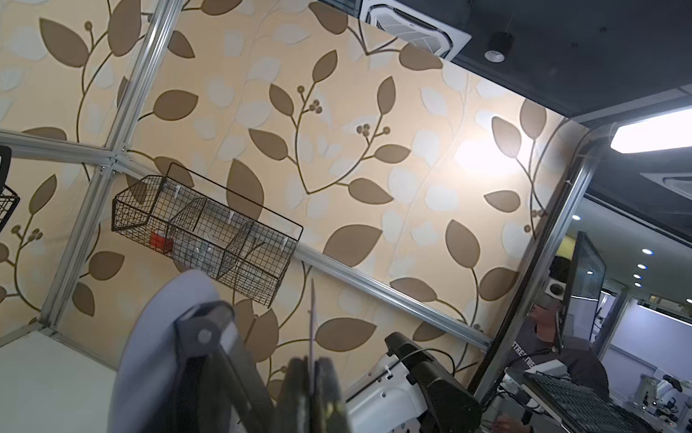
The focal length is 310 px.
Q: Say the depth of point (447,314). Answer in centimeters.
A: 78.8 cm
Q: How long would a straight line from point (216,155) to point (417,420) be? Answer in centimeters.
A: 64.4 cm
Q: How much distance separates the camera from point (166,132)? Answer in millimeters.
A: 715 mm
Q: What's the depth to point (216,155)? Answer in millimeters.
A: 726 mm
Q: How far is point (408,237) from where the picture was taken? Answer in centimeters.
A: 76.9 cm
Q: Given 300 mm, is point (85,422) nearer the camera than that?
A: No
